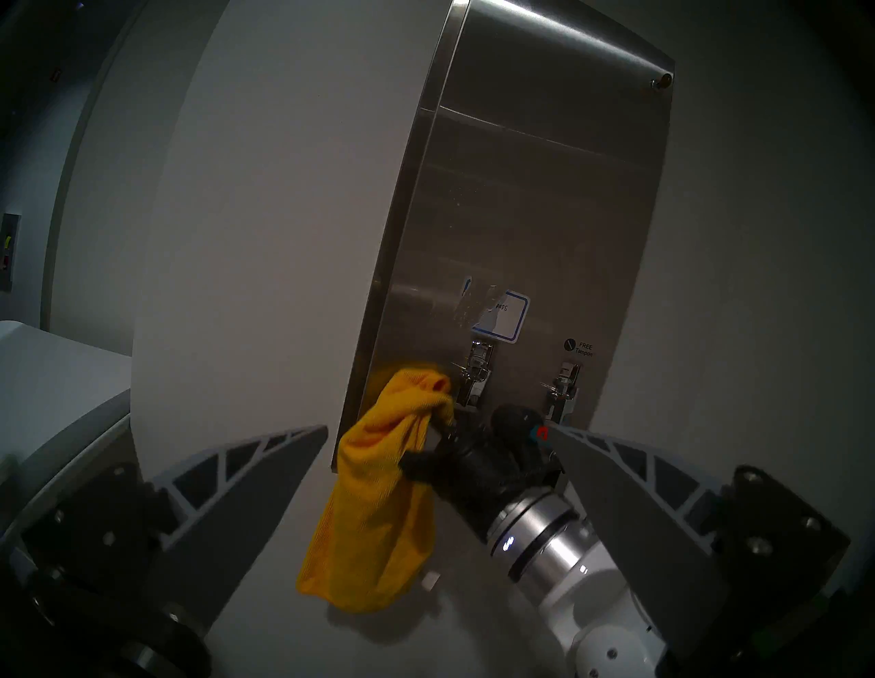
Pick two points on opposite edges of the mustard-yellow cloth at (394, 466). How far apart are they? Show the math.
Actual size ≈ 26.3 cm
Endpoints: (350, 611), (425, 369)
Size in the image = √((425 - 350)² + (611 - 369)²) = 253 px
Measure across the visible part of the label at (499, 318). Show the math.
Actual size ≈ 5.8 cm
Endpoints: (493, 338), (509, 291)
Size in the image = √((509 - 493)² + (338 - 291)²) = 50 px
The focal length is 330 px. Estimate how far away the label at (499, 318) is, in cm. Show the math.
Distance = focal length · actual size / size in the image = 330 · 5.8 / 50 = 38.3 cm
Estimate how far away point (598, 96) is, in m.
0.357
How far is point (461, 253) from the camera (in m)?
0.363
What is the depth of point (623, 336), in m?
0.484
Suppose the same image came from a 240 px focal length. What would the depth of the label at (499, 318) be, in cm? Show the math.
Distance = focal length · actual size / size in the image = 240 · 5.8 / 50 = 27.8 cm
